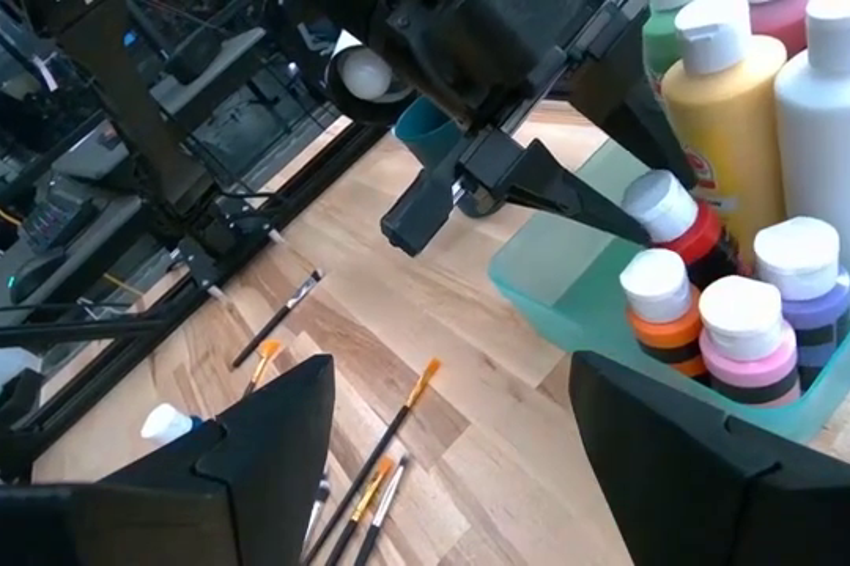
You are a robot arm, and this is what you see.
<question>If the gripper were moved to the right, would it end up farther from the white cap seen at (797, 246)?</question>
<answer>no</answer>
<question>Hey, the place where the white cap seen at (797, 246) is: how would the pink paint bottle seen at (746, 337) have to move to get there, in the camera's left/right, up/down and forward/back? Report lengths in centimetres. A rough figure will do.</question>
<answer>2 right, 3 up, 1 forward</answer>
